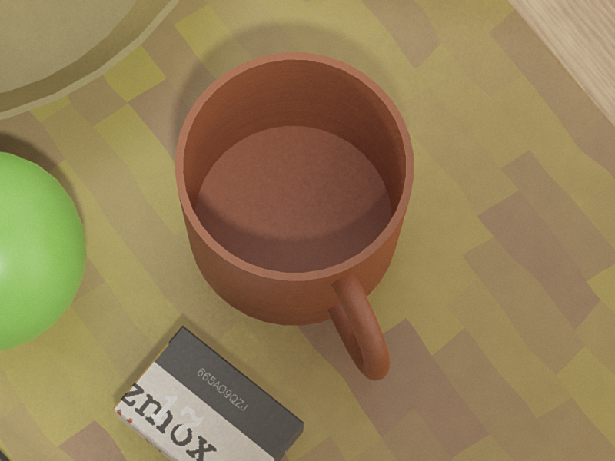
Can you tell how far the mug at (x=297, y=194) is from the camera, in centimetres? Leave out the unit. 66.8
How far does the camera sit from the surface at (x=324, y=266), in centimetres? Leave out the unit. 66.0
How far away from the viewer does the surface at (x=32, y=300) sit, in centimetres? Leave out the unit. 60.0
